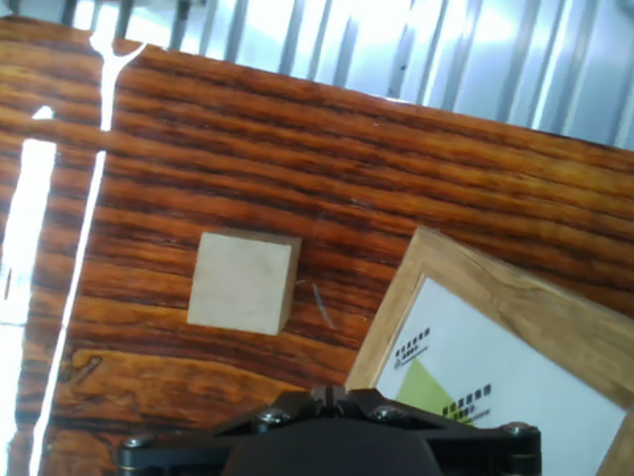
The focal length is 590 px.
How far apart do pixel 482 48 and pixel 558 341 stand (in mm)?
243

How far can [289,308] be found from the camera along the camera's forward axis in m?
0.42

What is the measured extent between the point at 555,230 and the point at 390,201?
0.391 feet

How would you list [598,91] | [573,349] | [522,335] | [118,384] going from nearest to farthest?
[573,349] → [522,335] → [598,91] → [118,384]

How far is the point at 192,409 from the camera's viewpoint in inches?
17.43

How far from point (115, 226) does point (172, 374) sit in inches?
4.52

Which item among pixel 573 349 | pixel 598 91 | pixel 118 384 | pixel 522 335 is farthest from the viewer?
pixel 118 384

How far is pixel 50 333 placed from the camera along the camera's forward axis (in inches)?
17.50

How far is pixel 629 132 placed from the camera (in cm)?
41.2

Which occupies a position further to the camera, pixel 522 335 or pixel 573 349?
pixel 522 335

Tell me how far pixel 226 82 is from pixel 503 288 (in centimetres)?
24.4

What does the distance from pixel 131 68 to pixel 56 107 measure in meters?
0.06

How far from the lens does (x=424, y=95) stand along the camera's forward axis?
41.8cm

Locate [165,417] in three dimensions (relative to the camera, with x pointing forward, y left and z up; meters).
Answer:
(0.445, 0.111, -0.131)

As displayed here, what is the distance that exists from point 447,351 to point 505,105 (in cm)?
18.5

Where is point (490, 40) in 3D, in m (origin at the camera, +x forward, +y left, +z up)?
(0.412, -0.121, 0.138)

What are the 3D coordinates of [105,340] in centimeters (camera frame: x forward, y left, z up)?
(44.3, 15.4, -7.4)

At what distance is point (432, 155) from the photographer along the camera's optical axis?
419mm

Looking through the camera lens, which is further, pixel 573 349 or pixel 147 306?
pixel 147 306

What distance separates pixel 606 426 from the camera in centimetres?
20.8

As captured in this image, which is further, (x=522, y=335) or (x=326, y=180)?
(x=326, y=180)

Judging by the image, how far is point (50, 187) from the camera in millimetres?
435

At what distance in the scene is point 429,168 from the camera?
1.379 ft
